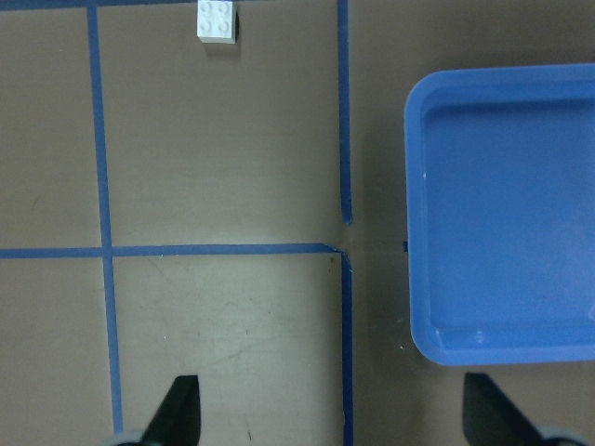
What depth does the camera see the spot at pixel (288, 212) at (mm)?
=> Roughly 429 millimeters.
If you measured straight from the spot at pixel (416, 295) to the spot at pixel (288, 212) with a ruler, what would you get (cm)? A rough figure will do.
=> Straight line: 15 centimeters.
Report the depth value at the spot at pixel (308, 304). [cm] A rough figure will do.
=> The camera is 44 centimeters from the spot at pixel (308, 304).
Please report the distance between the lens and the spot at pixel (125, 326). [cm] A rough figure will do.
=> The spot at pixel (125, 326) sits about 45 centimeters away.
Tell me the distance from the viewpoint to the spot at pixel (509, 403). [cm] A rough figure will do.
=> 12 centimeters, roughly.
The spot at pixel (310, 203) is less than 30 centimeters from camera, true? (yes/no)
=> no
